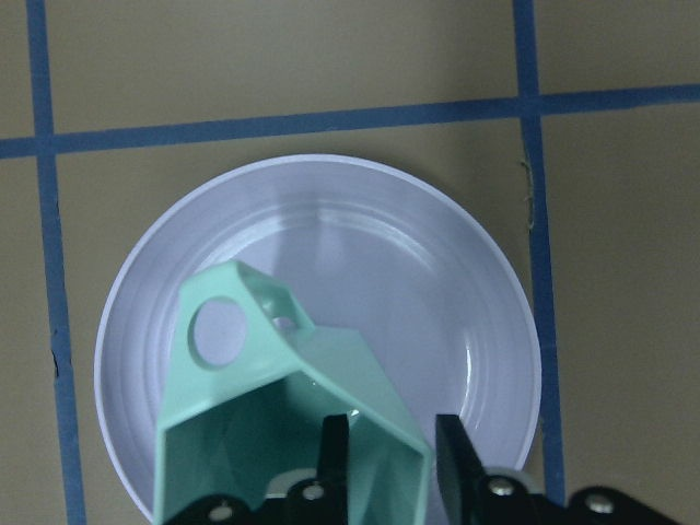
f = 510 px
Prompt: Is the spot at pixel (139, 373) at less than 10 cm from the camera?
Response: no

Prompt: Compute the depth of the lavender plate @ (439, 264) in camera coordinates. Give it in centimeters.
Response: 24.0

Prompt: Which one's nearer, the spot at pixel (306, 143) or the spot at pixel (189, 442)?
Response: spot at pixel (189, 442)

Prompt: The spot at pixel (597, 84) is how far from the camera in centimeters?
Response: 24.4

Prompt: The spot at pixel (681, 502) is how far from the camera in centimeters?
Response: 24.9

